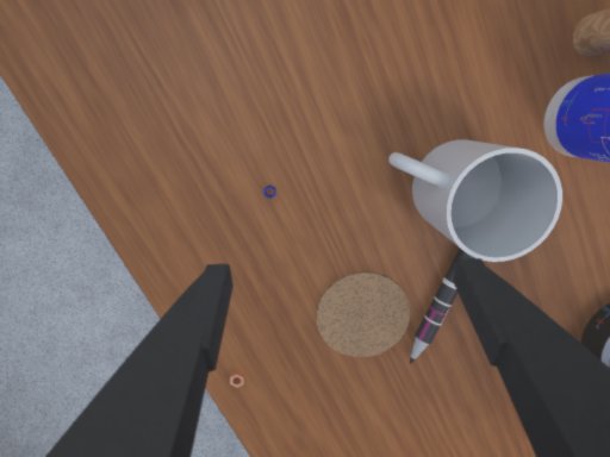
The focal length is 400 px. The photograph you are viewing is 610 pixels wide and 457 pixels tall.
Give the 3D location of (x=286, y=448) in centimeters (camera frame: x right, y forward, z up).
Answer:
(-1.9, 41.0, -22.7)

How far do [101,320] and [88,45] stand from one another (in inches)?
40.26

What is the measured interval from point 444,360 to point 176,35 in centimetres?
36.9

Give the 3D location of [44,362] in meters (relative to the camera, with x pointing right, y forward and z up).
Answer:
(-0.766, 1.171, -0.395)

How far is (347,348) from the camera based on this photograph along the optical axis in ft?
1.229

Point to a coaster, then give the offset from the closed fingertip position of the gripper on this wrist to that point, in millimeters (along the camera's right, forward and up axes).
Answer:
(362, 314), offset (41, 240, -65)

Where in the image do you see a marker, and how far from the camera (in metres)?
(437, 308), 0.354 metres

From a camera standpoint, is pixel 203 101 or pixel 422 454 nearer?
pixel 203 101

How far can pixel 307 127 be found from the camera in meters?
0.321

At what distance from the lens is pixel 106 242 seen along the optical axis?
1.074 meters

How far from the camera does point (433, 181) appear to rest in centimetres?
26.8

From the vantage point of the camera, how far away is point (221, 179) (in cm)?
33.0

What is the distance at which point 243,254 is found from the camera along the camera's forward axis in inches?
13.74

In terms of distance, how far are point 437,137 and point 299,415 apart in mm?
296

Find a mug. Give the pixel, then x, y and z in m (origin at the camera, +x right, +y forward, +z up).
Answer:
(487, 198), at (0.155, 0.338, 0.026)

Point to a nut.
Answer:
(272, 195)

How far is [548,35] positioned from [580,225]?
16.4cm

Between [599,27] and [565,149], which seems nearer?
[599,27]

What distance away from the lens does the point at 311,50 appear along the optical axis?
30.4 centimetres

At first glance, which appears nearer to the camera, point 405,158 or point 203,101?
point 405,158

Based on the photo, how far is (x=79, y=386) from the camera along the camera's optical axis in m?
1.198
